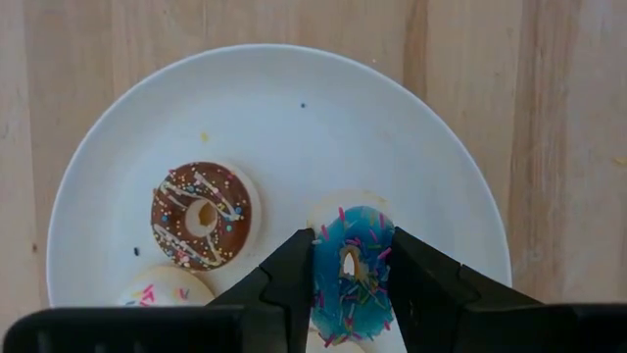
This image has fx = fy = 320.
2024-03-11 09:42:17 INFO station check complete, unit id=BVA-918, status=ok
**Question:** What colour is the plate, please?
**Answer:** The plate is white.

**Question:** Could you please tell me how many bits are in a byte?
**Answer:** Eight bits

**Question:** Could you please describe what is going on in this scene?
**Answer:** A black gripper is holding a donut with blue icing and sprinkles above a white plate. Other donuts rest on the plate, including one with brown icing, and the plate sits on a wooden surface.

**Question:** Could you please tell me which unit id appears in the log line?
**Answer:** The unit id in the log line is BVA-918.

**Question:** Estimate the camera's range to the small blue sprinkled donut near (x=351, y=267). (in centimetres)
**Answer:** 9.6 cm.

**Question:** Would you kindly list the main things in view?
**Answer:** Donuts, a plate, a black gripper, a wooden surface

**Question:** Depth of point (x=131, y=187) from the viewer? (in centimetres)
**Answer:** 14.9 cm.

